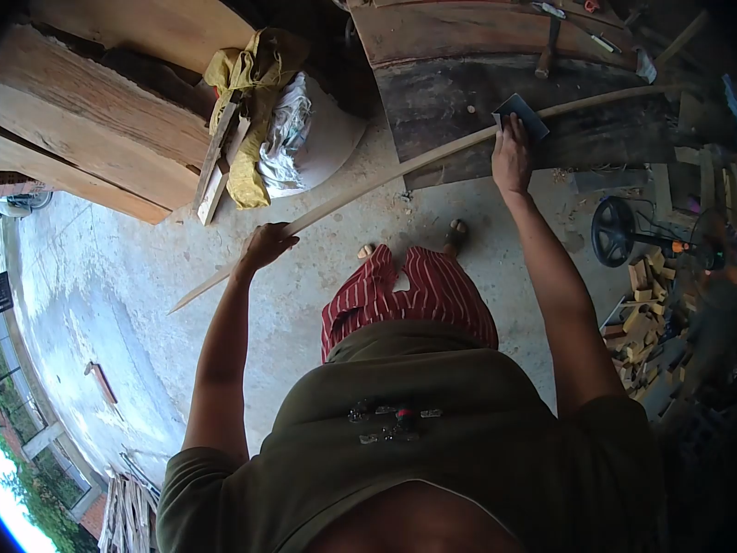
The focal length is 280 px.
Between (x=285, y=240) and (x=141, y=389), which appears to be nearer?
(x=285, y=240)

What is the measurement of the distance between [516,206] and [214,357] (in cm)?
49.3

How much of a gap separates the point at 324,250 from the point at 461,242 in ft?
2.057

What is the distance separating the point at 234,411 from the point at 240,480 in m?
0.165

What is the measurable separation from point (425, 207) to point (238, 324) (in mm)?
1009

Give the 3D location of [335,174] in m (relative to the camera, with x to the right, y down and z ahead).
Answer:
(-0.148, -0.460, 1.222)

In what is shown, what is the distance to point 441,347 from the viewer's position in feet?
1.085

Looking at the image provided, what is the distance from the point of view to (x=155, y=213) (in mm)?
1255

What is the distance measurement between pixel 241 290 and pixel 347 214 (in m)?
0.890

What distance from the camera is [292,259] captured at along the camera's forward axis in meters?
1.314

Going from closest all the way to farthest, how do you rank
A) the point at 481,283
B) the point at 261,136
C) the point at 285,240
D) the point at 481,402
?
the point at 481,402 → the point at 285,240 → the point at 261,136 → the point at 481,283

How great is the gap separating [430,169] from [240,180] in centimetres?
63.9

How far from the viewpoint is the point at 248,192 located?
88.4 cm

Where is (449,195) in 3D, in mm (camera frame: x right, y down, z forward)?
(359, -360, 1190)

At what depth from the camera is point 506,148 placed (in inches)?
15.70

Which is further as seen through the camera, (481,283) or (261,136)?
(481,283)

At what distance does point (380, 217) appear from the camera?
1250mm

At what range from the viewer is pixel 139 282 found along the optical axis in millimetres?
1428

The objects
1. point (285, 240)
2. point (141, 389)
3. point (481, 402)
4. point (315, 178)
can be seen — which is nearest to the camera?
point (481, 402)

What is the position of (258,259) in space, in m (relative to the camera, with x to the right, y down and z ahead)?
(-0.192, -0.030, 0.470)

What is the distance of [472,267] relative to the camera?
1244mm

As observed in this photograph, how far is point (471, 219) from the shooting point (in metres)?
1.203

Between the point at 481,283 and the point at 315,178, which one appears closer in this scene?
the point at 315,178
